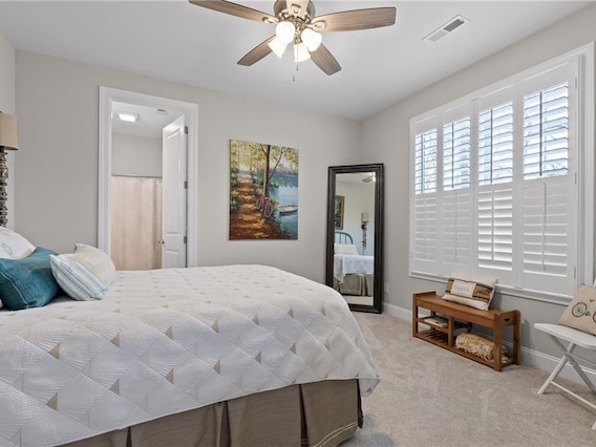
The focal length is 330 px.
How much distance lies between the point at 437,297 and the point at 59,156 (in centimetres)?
399

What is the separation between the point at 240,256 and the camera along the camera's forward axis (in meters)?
4.06

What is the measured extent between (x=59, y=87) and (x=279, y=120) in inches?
91.4

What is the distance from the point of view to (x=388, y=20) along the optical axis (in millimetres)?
2013

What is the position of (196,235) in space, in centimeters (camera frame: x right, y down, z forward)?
(-116, 14, 379)

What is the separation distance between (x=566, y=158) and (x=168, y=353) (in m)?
2.95

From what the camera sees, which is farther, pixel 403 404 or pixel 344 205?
pixel 344 205

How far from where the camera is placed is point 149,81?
3549mm

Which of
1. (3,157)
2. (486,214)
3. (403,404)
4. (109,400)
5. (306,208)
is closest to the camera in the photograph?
(109,400)

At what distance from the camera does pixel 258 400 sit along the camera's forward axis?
4.98ft

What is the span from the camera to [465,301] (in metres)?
2.96

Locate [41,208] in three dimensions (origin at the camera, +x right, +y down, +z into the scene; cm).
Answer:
(-238, -14, 312)

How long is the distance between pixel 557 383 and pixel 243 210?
3394mm

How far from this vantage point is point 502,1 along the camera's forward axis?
226 cm

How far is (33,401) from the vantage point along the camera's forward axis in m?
1.10

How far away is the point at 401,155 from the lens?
414cm

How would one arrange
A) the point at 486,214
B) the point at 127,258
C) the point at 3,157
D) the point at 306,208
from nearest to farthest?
the point at 3,157 → the point at 486,214 → the point at 306,208 → the point at 127,258

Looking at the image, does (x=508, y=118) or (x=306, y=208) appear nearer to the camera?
(x=508, y=118)

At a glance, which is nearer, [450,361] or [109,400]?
[109,400]

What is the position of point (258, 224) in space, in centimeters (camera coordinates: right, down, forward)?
(-49, 1, 416)

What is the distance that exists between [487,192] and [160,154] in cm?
514

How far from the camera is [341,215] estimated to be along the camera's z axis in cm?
454

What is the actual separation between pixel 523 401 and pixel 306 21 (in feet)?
9.46
